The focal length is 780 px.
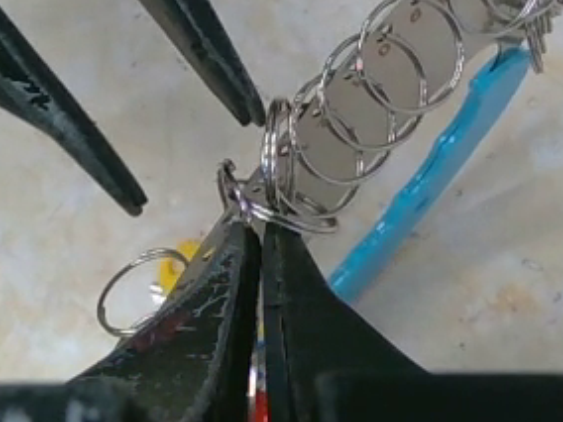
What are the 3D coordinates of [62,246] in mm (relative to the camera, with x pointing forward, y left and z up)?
(293, 82, -13)

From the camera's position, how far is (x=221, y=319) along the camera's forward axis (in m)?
0.10

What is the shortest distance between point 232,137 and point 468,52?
15.3 centimetres

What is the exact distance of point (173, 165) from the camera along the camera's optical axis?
0.965 ft

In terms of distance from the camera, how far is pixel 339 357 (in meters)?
0.09

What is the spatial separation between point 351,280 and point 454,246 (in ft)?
0.13

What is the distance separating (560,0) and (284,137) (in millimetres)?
70

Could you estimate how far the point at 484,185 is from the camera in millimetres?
276

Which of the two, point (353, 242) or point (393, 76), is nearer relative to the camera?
point (393, 76)

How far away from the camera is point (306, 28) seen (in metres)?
0.30

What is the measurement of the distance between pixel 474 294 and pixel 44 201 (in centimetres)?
16.2

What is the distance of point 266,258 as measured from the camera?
12.3cm

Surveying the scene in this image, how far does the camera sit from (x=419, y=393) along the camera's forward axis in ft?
0.12

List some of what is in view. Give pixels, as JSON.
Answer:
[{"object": "keyring", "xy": [427, 58]}]

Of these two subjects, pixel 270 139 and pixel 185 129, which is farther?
pixel 185 129

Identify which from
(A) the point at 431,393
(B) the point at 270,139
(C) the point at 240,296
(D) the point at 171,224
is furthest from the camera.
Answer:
(D) the point at 171,224

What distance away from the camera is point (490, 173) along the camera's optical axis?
0.28m

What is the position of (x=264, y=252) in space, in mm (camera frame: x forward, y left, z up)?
(128, 3, -7)
